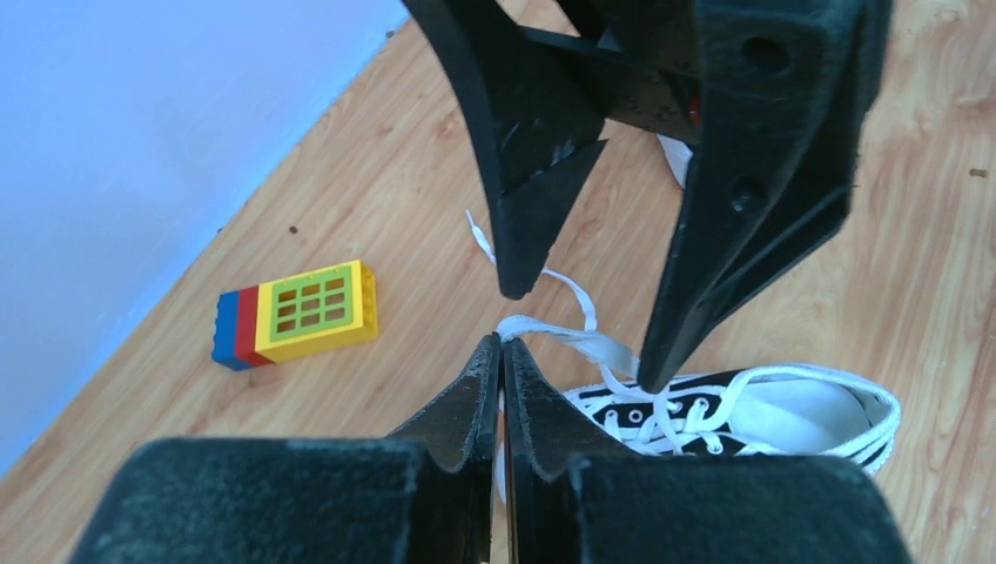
Suppose a straight sweep across the picture passes the coloured toy block at (x=316, y=308) and then the shoe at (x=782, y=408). Does it end on the left or right side?
1) left
2) right
2

Counting items across the picture from one side, which side, left or right, should you count from for the coloured toy block at (x=316, y=308) to be counted before the shoe?
1) left
2) right
1

